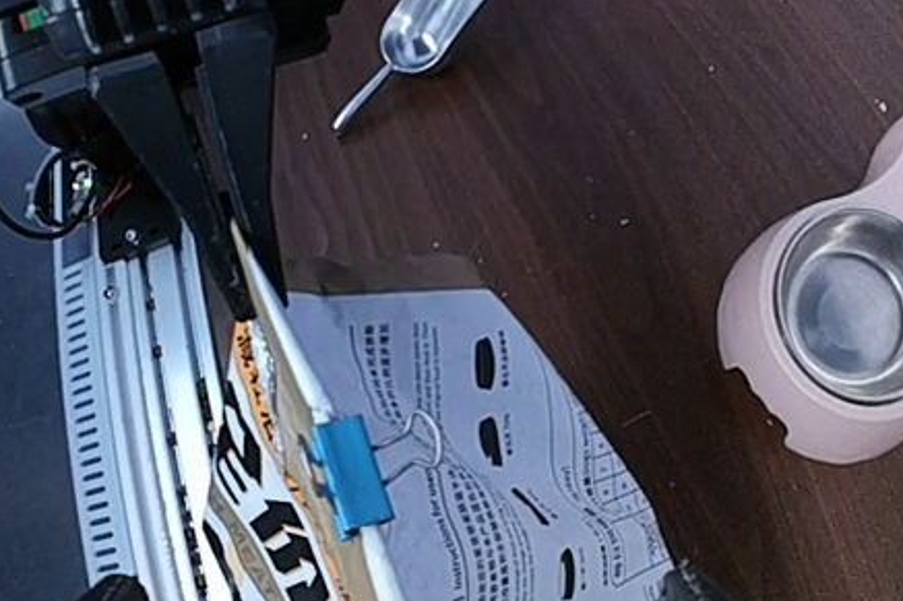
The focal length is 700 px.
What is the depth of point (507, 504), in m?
0.209
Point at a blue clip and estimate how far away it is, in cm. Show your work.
Location: (352, 473)
Endpoints: (326, 483), (377, 466)
Span in the image = √((377 − 326)² + (483 − 466)²) = 54 px
Actual span ≈ 1.2 cm
Distance = focal length × actual span ÷ span in the image = 700 × 1.2 ÷ 54 = 15.6 cm
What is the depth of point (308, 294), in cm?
21.5
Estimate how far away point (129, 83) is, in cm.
15.9
